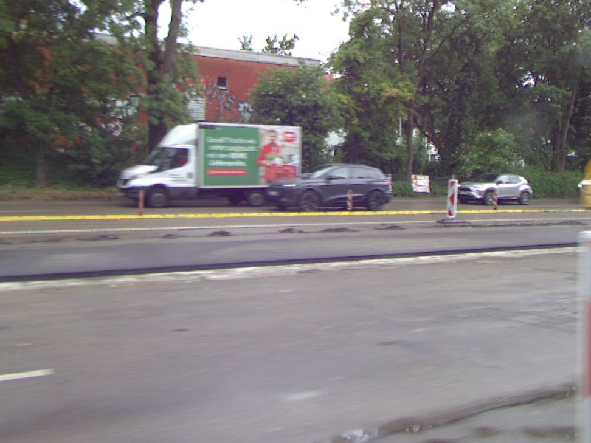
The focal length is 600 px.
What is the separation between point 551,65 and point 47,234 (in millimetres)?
33464

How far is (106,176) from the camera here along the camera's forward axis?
23455mm

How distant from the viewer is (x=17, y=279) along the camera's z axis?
7.70m

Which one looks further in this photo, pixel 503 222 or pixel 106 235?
pixel 503 222

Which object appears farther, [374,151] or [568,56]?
[568,56]

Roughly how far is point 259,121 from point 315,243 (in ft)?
37.8

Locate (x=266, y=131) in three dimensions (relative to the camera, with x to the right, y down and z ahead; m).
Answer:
(-1.09, -3.24, 22.24)

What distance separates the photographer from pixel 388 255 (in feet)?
36.2

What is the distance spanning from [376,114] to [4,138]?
17.4m

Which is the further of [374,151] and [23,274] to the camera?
[374,151]

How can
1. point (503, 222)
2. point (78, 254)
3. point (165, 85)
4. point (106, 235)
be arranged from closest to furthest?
point (78, 254)
point (106, 235)
point (503, 222)
point (165, 85)

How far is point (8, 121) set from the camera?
20368mm

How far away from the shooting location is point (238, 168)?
21.8 metres

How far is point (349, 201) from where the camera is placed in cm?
2032

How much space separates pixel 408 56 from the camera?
121 ft

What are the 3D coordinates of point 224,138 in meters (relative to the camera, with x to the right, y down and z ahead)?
(-2.56, -2.85, 21.31)

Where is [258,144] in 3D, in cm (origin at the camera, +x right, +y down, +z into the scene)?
(-138, -275, 2207)

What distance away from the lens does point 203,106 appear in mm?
32730

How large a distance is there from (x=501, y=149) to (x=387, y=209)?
14783mm

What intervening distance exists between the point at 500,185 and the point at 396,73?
7.26 metres

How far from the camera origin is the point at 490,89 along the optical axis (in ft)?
117

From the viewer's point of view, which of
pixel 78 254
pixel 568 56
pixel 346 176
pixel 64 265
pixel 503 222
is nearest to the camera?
pixel 64 265

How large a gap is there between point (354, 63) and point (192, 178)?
12263 millimetres
